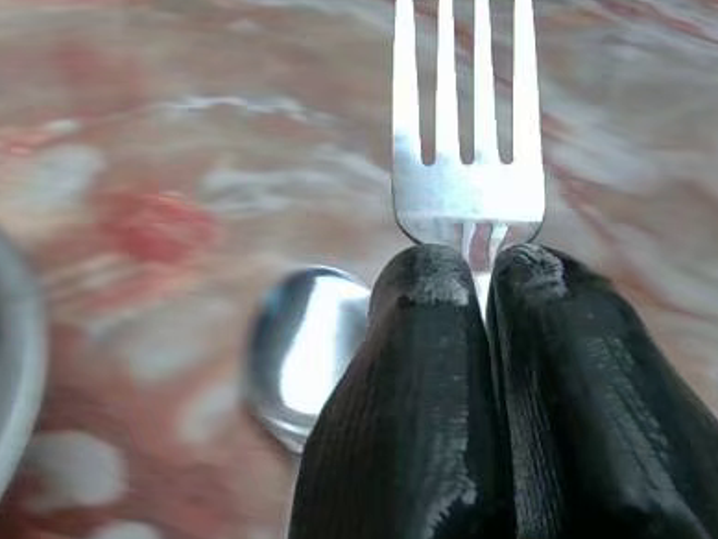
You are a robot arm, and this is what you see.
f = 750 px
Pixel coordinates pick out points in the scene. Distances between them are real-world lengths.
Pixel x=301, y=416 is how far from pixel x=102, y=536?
5.5 centimetres.
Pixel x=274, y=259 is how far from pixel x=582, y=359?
20.0 centimetres.
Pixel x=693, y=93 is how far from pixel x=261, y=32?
24.6 centimetres.
